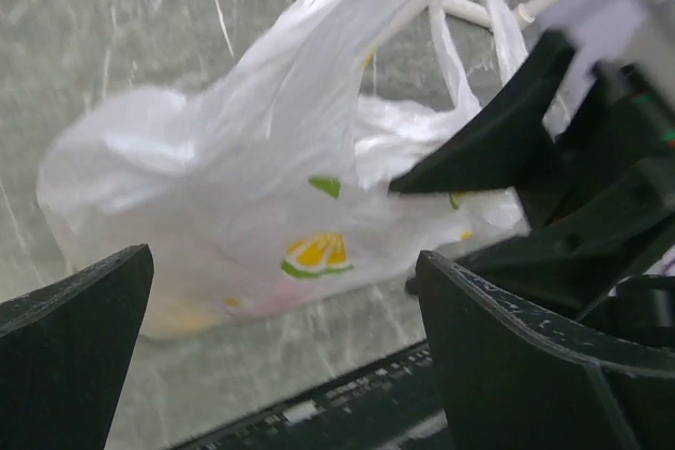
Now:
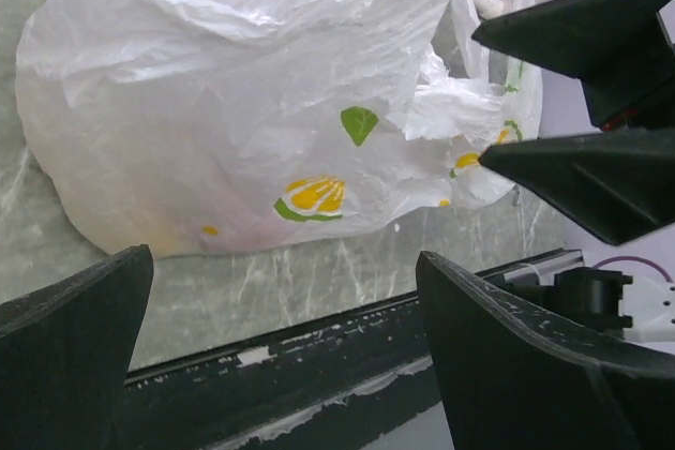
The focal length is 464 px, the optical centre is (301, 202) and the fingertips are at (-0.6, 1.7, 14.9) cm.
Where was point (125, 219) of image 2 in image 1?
[157, 310]
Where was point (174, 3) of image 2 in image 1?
[123, 154]
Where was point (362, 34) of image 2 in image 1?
[290, 131]
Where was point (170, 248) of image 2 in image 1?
[205, 323]
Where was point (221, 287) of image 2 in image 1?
[259, 350]
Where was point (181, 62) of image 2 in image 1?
[144, 189]
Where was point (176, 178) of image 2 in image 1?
[187, 266]
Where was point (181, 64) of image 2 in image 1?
[144, 191]
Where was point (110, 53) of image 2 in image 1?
[93, 189]
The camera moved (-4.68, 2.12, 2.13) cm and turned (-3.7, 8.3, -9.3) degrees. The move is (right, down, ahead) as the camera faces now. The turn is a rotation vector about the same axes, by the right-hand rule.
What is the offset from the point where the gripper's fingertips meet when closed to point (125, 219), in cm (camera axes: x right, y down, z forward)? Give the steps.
In image 1: (157, 310)
Lens distortion: small
Without the rotation = (157, 310) rotated by (3.7, -8.3, 9.3) degrees = (67, 253)
Disparity in x = 67 - 125 = -58 px
Pixels from centre = 67 - 301 = -234 px
Depth = (focal length * move right - pixels from centre * move ahead) / disparity = (464 * (-4.68) - (-234) * 2.13) / (-58) = (-2171.52 - (-498.42)) / (-58) = -1673.1 / (-58) = 28.8 cm
Right of the camera = (x - centre x) * depth / focal length = (125 - 301) * 28.8 / 464 = -10.9 cm
Down from the camera = (y - centre y) * depth / focal length = (219 - 202) * 28.8 / 464 = 1.1 cm
Offset = (right, down, depth) - fingertips = (-10.9, 1.1, 28.8) - (-0.6, 1.7, 14.9) = (-10.3, -0.6, 13.9) cm
Between the fingers? no
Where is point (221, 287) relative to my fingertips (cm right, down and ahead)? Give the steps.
In image 1: (259, 350)
Lens distortion: small
Without the rotation = (259, 350) rotated by (3.7, -8.3, 9.3) degrees = (170, 307)
Disparity in x = 170 - 221 = -51 px
Pixels from centre = 170 - 301 = -131 px
Depth = (focal length * move right - pixels from centre * move ahead) / disparity = (464 * (-4.68) - (-131) * 2.13) / (-51) = (-2171.52 - (-279.03)) / (-51) = -1892.49 / (-51) = 37.1 cm
Right of the camera = (x - centre x) * depth / focal length = (221 - 301) * 37.1 / 464 = -6.4 cm
Down from the camera = (y - centre y) * depth / focal length = (287 - 202) * 37.1 / 464 = 6.8 cm
Offset = (right, down, depth) - fingertips = (-6.4, 6.8, 37.1) - (-0.6, 1.7, 14.9) = (-5.8, 5.1, 22.2) cm
Between the fingers? no
